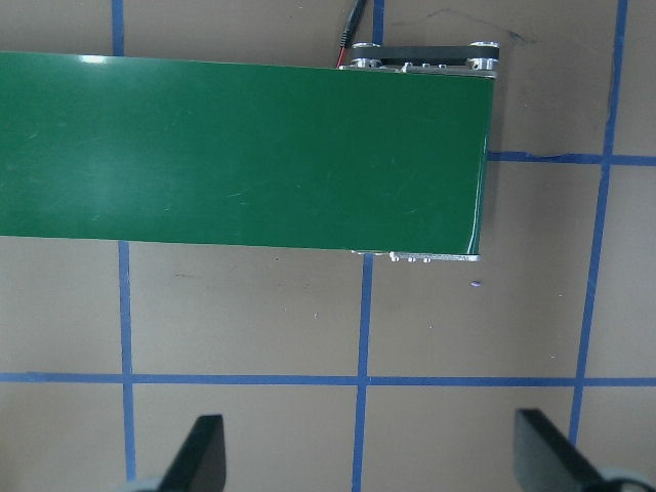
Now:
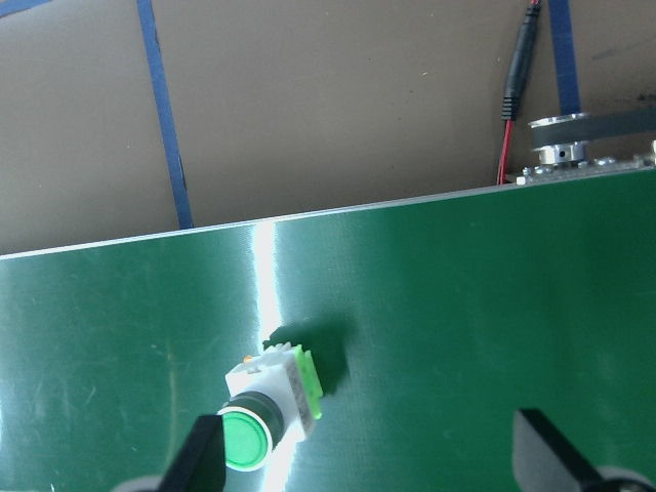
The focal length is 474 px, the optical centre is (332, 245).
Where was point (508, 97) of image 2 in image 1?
[345, 33]
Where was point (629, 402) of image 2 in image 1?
[377, 194]
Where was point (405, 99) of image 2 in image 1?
[286, 20]
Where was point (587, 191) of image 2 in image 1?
[371, 79]
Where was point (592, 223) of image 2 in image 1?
[372, 97]
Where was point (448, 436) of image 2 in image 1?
[283, 207]
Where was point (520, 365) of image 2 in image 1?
[327, 169]
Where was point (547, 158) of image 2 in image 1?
[359, 64]
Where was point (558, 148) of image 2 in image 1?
[364, 60]
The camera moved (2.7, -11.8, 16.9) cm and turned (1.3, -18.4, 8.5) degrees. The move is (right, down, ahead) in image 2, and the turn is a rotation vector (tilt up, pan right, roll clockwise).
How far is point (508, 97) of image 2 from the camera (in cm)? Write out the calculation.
Match in image 1: (345, 33)
Lens distortion: small
With the camera's turn undone = (345, 33) rotated by (-1.3, 18.4, -8.5) degrees = (469, 24)
Parallax in y = 24 - 97 = -73 px
Pixels from centre = 24 - 245 = -221 px
Depth = (focal length × move down - pixels from centre × move ahead) / parallax = (474 × (-11.8) - (-221) × 16.9) / (-73) = (-5593.2 - (-3734.9)) / (-73) = -1858.3 / (-73) = 25.5 cm
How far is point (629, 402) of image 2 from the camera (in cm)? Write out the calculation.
Match in image 1: (377, 194)
Lens distortion: small
With the camera's turn undone = (377, 194) rotated by (-1.3, 18.4, -8.5) degrees = (532, 182)
Parallax in y = 182 - 402 = -220 px
Pixels from centre = 182 - 245 = -63 px
Depth = (focal length × move down - pixels from centre × move ahead) / parallax = (474 × (-11.8) - (-63) × 16.9) / (-220) = (-5593.2 - (-1064.7)) / (-220) = -4528.5 / (-220) = 20.6 cm
